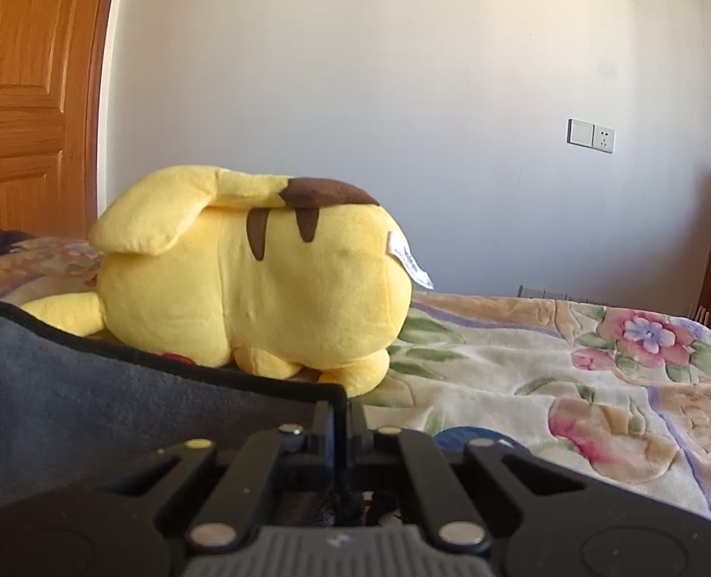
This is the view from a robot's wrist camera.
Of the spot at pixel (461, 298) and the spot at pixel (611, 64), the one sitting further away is the spot at pixel (611, 64).
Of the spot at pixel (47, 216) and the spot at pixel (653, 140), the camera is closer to the spot at pixel (653, 140).
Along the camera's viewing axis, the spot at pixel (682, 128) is 42 inches out.
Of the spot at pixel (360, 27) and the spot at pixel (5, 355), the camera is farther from the spot at pixel (360, 27).
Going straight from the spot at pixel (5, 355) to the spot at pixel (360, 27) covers 56 inches.
